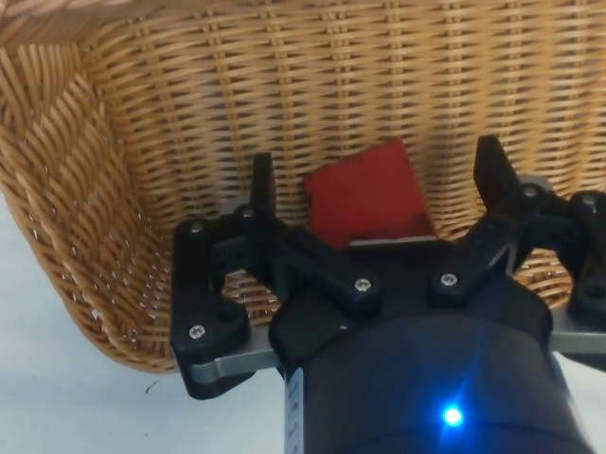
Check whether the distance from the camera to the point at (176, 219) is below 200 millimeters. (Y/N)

N.

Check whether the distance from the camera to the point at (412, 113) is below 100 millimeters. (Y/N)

N.

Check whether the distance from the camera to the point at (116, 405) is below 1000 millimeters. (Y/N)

Y.

